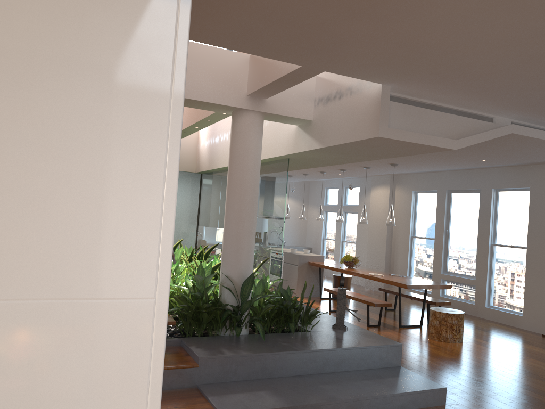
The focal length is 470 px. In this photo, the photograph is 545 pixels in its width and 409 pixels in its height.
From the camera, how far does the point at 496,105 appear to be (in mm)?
4349

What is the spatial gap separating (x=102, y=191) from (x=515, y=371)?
5628mm

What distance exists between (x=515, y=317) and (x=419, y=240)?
2.70 metres

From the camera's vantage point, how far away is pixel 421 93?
4.13 m

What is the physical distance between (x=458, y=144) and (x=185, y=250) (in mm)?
4875

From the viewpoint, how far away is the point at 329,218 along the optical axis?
1354cm

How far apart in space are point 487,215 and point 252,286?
574 centimetres

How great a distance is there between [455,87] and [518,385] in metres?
3.14

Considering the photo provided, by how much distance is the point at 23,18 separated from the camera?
38.0 inches

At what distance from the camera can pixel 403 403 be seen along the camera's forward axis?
394 centimetres

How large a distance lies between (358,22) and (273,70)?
1.43 meters

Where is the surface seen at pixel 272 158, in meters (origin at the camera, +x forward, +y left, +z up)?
(5.92, 0.00, 0.57)

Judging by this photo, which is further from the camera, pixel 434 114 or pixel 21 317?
pixel 434 114

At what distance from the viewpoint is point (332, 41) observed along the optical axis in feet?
10.1

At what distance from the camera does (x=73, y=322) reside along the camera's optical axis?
1011 millimetres

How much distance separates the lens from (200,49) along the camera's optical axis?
442cm

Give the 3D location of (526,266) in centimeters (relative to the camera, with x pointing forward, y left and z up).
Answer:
(778, -419, -101)

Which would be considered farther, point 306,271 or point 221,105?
point 306,271

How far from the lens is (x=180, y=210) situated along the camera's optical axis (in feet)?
28.8

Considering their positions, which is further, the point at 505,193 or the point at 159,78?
the point at 505,193

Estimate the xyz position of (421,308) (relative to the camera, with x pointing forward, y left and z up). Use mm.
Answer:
(9095, -2866, -1995)

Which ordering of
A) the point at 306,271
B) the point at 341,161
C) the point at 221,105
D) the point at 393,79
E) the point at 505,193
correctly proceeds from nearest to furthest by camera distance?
the point at 393,79 < the point at 221,105 < the point at 341,161 < the point at 505,193 < the point at 306,271

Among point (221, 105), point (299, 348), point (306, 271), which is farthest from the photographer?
point (306, 271)
